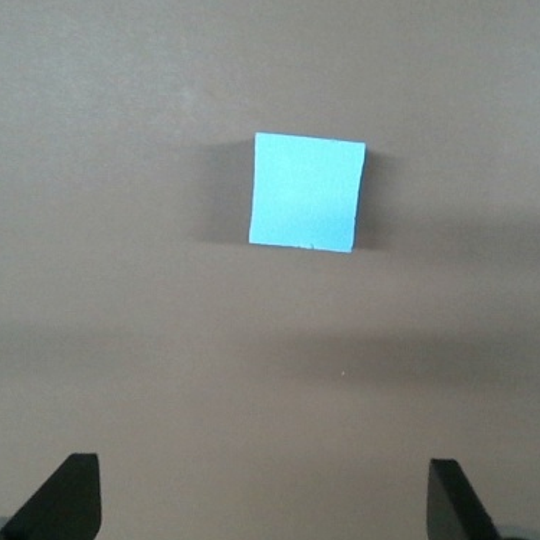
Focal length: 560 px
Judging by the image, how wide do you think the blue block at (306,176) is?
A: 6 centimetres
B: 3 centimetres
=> A
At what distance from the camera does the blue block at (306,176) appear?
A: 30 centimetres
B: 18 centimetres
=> A
